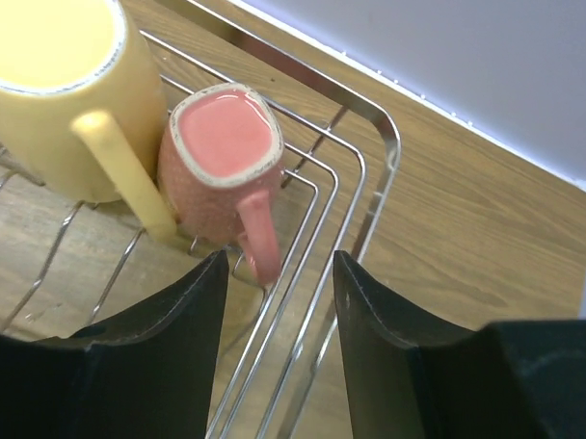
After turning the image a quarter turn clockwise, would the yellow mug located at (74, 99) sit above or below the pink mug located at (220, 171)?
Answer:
Above
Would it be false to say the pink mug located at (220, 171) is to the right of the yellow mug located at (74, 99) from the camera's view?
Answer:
No
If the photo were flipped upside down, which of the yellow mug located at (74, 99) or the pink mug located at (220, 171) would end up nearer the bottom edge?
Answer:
The yellow mug
